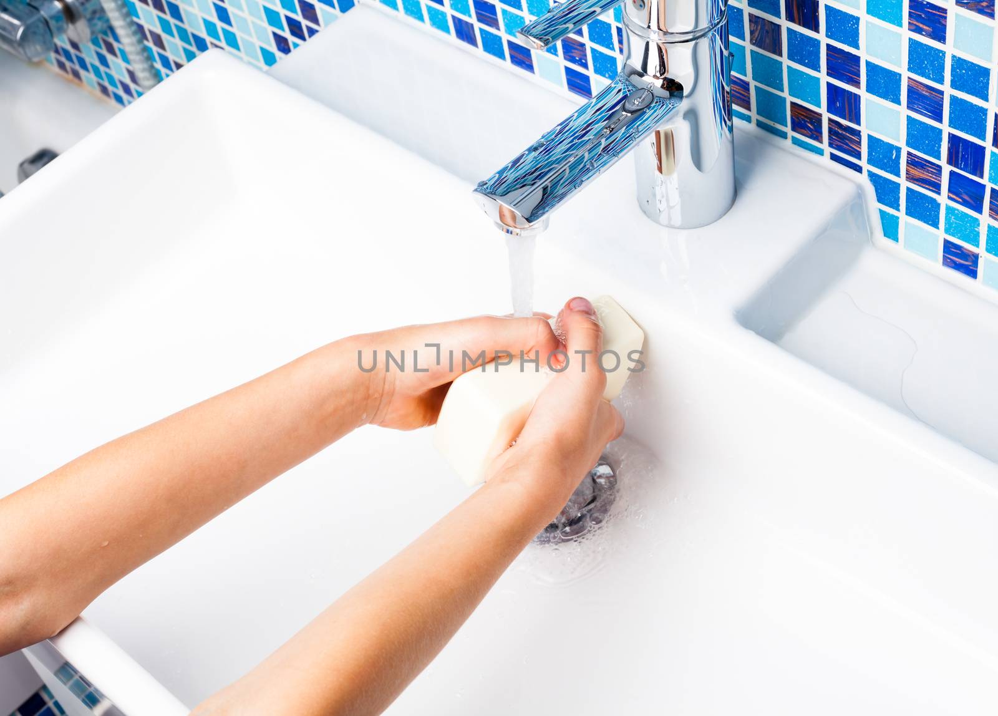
distance from camera to the drain cover?
approximately 89.6 centimetres
Which lies at a shorter distance from the camera: pixel [344, 176] or the bar of soap near [515, 394]?
the bar of soap near [515, 394]
what depth is the faucet spout at
approximately 79.8 centimetres
distance from camera to pixel [325, 531]?
approximately 90.4 centimetres
